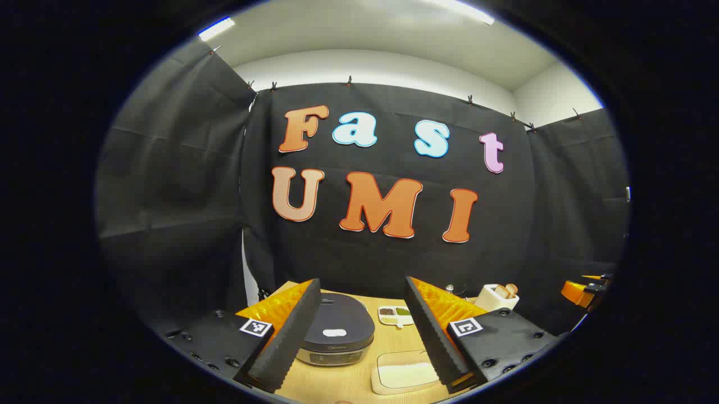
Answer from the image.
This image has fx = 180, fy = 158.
The camera is separated from the point at (301,245) by 904 mm.
Measured from the camera, the point at (355,132) is 892 mm away.
The distance between the lens and the point at (462,246) is 812 mm.
Weighing the point at (208,194) against the point at (260,317) for camera distance, the nearer is the point at (260,317).
The distance of the point at (462,246) from the point at (431,142) is about 643 mm.
In camera coordinates, the point at (338,281) has a depth of 881 mm.
